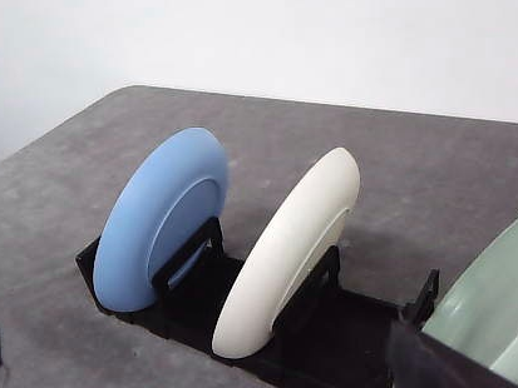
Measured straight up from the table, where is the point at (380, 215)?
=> Its height is 0.0 cm.
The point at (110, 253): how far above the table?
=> Its height is 13.2 cm.
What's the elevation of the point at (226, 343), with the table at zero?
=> Its height is 8.9 cm.
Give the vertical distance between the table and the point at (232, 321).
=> It's 11.4 cm up.
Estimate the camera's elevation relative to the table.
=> It's 40.9 cm up.
